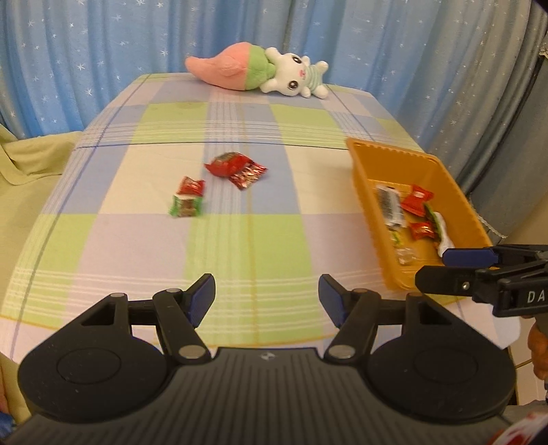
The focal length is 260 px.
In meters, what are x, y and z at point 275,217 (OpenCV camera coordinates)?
(0.010, 0.001, 0.350)

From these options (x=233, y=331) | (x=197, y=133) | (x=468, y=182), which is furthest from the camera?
(x=468, y=182)

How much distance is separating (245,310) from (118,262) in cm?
16.5

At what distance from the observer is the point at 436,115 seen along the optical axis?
0.969 m

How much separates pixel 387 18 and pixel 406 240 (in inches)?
30.47

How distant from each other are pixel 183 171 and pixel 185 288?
0.654 ft

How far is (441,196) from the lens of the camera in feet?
1.281

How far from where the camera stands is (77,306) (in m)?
0.223

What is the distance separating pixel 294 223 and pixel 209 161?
0.178 meters

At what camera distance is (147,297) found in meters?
0.249

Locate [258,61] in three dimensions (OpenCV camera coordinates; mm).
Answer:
(-22, -384, 550)

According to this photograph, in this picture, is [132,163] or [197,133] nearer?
[132,163]

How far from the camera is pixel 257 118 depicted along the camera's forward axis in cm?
52.7

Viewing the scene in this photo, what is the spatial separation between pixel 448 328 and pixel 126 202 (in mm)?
382

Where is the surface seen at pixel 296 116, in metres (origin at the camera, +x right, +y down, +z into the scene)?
(0.066, -0.231, 0.556)

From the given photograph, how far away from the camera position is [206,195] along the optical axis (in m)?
0.362

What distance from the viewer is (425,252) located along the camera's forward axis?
0.337m

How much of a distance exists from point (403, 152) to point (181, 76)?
66.0 cm

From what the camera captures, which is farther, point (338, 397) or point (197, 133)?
point (197, 133)

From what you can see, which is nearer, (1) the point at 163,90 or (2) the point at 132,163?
(2) the point at 132,163

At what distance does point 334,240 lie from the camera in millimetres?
337

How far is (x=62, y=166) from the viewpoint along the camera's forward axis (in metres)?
0.777

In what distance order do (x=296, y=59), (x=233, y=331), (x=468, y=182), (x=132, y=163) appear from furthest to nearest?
(x=468, y=182) > (x=296, y=59) > (x=132, y=163) > (x=233, y=331)
